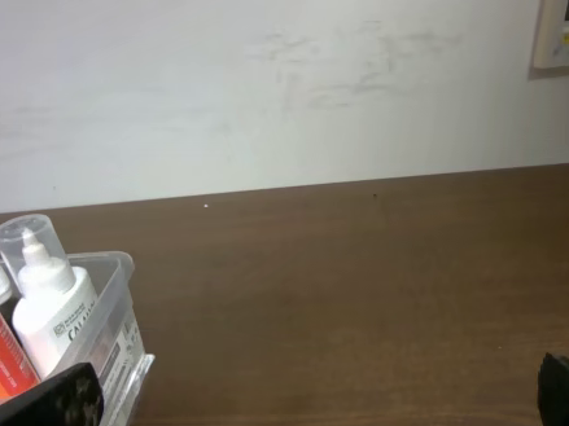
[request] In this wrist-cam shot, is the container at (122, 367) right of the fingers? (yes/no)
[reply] no
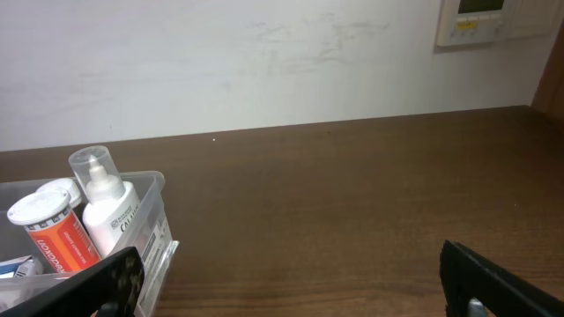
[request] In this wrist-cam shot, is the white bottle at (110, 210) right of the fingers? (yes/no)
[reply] no
